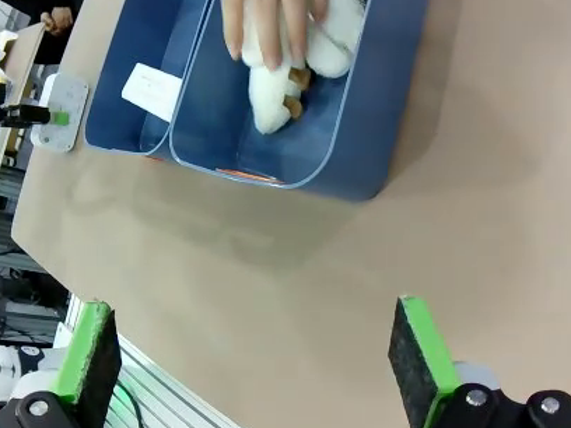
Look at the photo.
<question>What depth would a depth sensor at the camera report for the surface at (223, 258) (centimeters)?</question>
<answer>That's 53.8 cm.</answer>
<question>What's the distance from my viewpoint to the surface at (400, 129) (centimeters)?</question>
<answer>The surface at (400, 129) sits about 42.7 cm away.</answer>
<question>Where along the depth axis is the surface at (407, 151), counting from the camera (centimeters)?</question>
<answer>The camera is 42.0 cm from the surface at (407, 151).</answer>
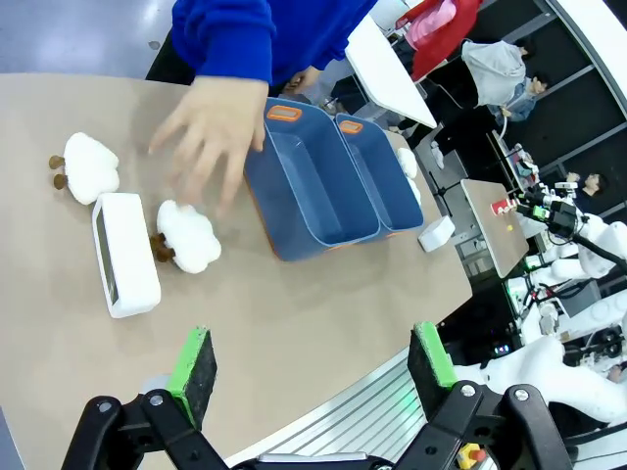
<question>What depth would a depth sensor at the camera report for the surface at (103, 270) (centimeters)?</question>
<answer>That's 35.9 cm.</answer>
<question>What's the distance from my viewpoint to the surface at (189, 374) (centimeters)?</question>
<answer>The surface at (189, 374) sits about 10.9 cm away.</answer>
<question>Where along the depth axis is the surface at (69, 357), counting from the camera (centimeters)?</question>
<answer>The camera is 31.3 cm from the surface at (69, 357).</answer>
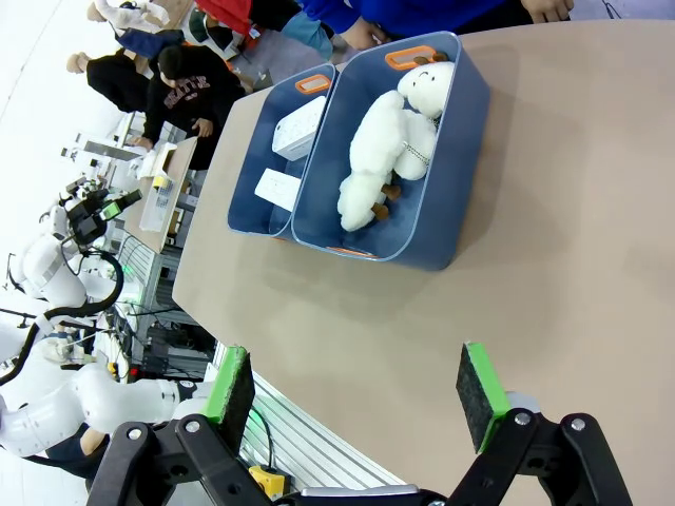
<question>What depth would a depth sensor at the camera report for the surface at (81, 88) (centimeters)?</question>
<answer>That's 312.1 cm.</answer>
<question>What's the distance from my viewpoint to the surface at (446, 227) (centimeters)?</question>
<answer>The surface at (446, 227) sits about 38.9 cm away.</answer>
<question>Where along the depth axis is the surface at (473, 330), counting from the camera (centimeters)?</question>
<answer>The camera is 38.1 cm from the surface at (473, 330).</answer>
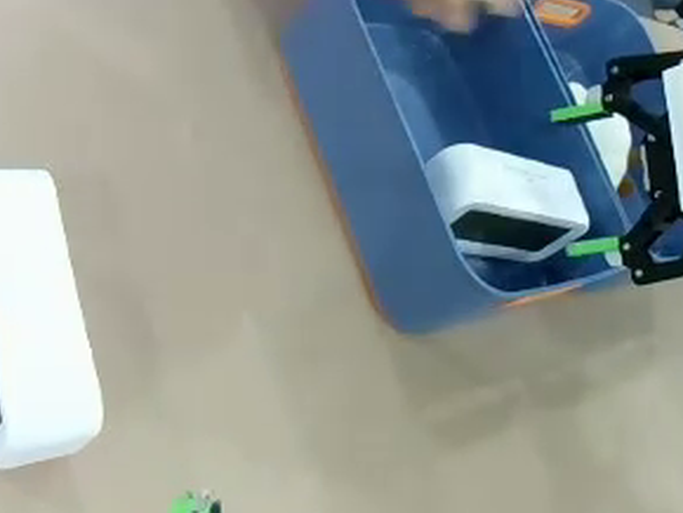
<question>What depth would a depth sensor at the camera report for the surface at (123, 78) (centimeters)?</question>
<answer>That's 53.8 cm.</answer>
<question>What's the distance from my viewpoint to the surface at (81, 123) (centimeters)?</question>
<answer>The surface at (81, 123) sits about 50.7 cm away.</answer>
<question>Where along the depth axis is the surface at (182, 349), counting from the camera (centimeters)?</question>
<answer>The camera is 48.7 cm from the surface at (182, 349).</answer>
